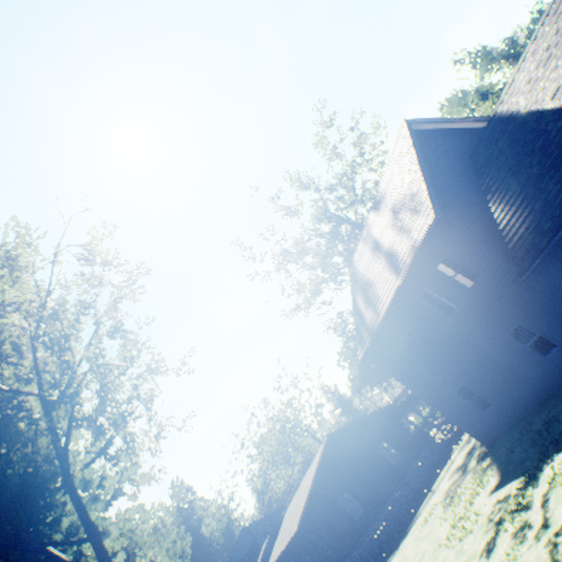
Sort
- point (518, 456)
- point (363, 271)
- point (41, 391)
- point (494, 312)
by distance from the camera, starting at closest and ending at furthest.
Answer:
point (41, 391) < point (518, 456) < point (494, 312) < point (363, 271)

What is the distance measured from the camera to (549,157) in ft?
53.3

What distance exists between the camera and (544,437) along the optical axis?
54.1 feet

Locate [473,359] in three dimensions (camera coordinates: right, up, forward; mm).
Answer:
(8179, -3346, 21362)

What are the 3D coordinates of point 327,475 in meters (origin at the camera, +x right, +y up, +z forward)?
(3.05, -13.76, 33.69)

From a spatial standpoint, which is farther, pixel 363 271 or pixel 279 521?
pixel 279 521

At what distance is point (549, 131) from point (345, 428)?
83.4 feet

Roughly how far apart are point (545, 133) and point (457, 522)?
14.6 meters

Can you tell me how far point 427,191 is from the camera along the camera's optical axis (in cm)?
1909

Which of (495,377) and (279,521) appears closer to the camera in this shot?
(495,377)

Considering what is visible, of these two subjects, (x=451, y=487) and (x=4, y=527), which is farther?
(x=451, y=487)

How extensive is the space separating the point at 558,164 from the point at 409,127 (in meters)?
7.93

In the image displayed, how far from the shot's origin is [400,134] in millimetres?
22802

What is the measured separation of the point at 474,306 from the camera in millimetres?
19690

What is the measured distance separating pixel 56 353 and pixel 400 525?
2180 cm

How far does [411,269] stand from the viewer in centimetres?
2015

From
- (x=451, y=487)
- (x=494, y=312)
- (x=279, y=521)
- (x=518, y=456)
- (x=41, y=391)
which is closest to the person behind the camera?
(x=41, y=391)

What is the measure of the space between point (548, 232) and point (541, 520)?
8606 mm

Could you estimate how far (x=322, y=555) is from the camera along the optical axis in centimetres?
3439

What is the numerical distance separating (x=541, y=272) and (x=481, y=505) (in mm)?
8491

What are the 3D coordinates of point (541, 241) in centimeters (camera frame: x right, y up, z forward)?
(845, 138, 1633)

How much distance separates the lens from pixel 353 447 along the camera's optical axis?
35.3 m

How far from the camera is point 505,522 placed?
46.8 feet
